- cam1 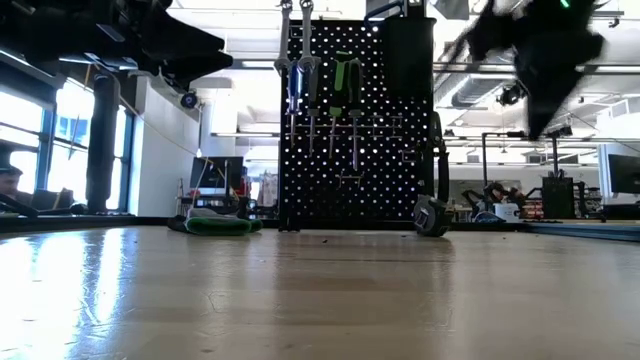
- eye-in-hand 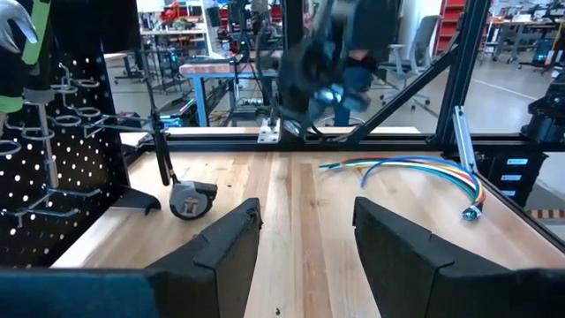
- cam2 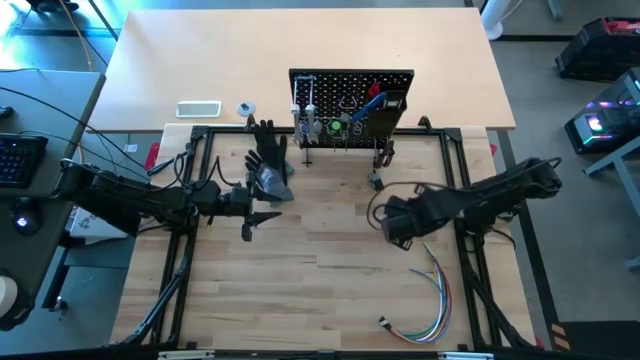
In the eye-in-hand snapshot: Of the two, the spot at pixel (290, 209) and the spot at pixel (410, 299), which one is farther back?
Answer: The spot at pixel (290, 209)
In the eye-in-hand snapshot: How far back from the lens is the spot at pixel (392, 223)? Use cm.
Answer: About 8.2 cm
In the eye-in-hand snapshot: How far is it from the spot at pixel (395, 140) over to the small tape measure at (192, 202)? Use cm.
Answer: About 51.5 cm
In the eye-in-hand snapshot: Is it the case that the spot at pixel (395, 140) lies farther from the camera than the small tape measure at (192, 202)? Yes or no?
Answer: Yes
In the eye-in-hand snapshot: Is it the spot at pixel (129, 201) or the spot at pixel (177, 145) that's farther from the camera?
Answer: The spot at pixel (177, 145)
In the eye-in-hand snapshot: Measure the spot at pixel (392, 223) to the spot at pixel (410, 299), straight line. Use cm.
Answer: About 2.0 cm
